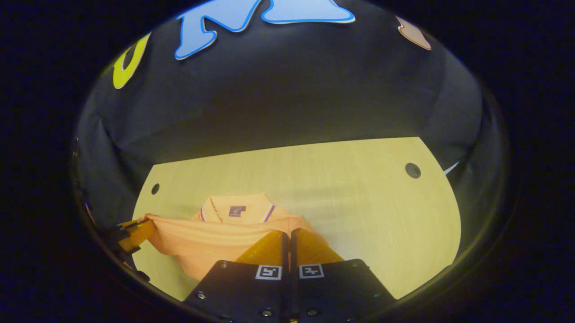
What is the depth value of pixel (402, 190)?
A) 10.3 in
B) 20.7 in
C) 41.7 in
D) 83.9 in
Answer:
A
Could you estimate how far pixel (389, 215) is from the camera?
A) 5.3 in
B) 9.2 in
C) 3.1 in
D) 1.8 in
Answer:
B
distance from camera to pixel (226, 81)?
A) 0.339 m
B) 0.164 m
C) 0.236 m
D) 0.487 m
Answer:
C
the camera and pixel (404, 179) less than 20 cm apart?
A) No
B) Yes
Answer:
A
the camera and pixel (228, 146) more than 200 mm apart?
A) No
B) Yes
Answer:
B
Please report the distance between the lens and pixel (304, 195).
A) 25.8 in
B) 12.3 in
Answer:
B
